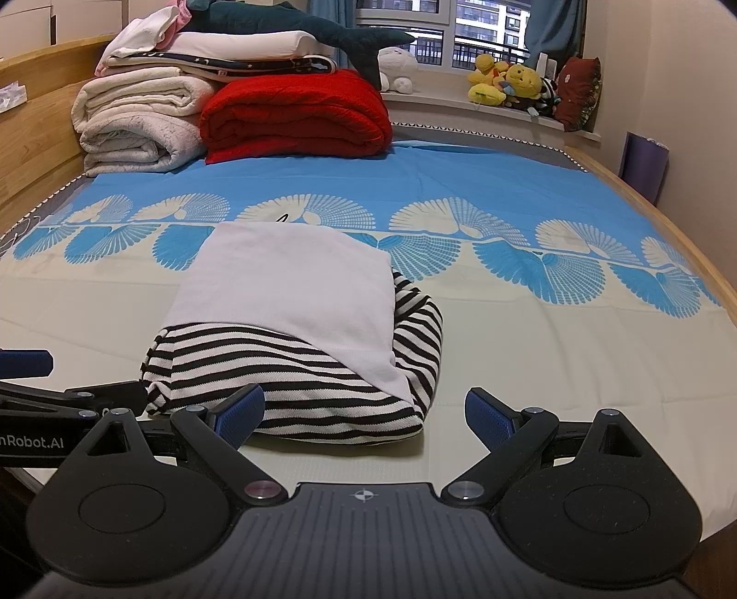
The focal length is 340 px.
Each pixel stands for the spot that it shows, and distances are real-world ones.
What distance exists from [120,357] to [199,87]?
932 millimetres

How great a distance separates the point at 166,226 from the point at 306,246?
1.420 ft

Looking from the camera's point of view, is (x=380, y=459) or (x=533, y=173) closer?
(x=380, y=459)

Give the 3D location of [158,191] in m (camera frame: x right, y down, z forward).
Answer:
(-0.574, -0.320, 0.797)

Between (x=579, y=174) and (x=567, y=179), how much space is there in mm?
145

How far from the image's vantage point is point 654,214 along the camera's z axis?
29.10 inches

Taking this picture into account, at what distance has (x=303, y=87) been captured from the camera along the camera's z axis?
0.81 m

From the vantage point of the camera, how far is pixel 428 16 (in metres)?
1.60

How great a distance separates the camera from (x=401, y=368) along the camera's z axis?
0.34m

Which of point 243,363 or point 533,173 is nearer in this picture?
point 243,363

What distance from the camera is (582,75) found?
1.02 metres

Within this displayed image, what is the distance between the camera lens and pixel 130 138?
87.7 cm

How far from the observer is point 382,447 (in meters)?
0.30

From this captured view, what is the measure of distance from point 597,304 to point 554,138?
47.22 inches

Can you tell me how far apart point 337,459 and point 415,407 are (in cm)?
8.5

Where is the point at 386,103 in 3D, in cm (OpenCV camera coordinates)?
(8.8, -84.0, 124.9)

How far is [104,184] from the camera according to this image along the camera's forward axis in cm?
85.8

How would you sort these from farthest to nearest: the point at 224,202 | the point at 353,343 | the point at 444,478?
the point at 224,202, the point at 353,343, the point at 444,478

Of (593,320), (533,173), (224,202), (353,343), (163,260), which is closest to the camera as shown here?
(353,343)

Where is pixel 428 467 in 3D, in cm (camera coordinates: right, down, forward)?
(5.6, 14.4, 28.4)

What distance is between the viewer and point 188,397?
26.6 cm

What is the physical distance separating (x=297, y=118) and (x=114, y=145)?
708 mm
